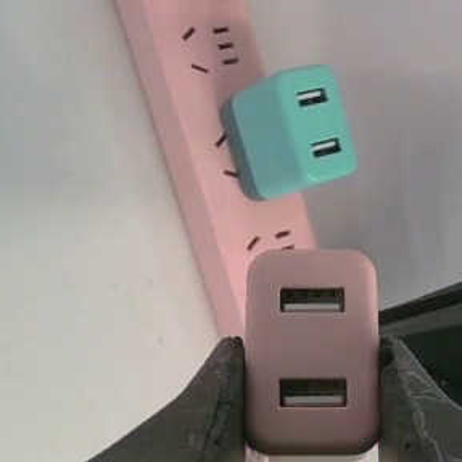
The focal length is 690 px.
Q: For someone standing across from the camera and looking straight back at it, is the pink power strip to the right or left of the teal USB plug at 284,118?
A: right
Q: After turning this image a quarter turn counterclockwise, is the pink USB plug at 313,285 above or below the pink power strip?
A: above
Q: If both were identical tools, which would look larger to this wrist camera, the pink USB plug at 313,285 or the pink power strip?
A: the pink USB plug
